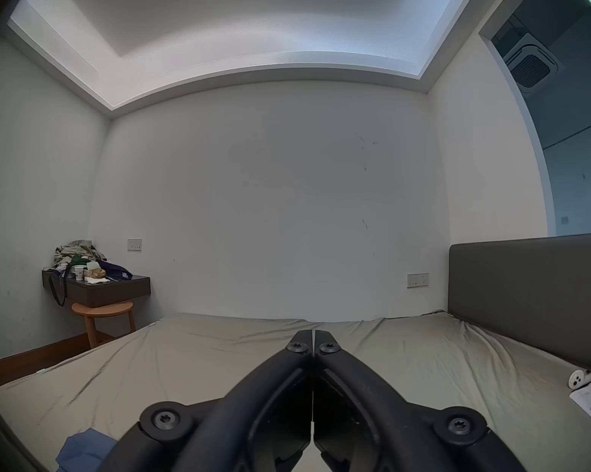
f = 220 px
Query: How far off is the spot at pixel (427, 221) from the spot at pixel (270, 301), in m? Just the number.
Result: 1.23
Query: How far does the camera sit from the spot at pixel (294, 163), in m? Just the number.
Result: 1.44
Query: Estimate the distance that separates the spot at pixel (294, 163) and the spot at pixel (201, 299). I need it in m. Just the number.
Result: 1.16
Query: I need the actual distance from the spot at pixel (439, 294) to the spot at pixel (446, 71), not the on-screen one. I need it in m. Just the number.
Result: 1.75
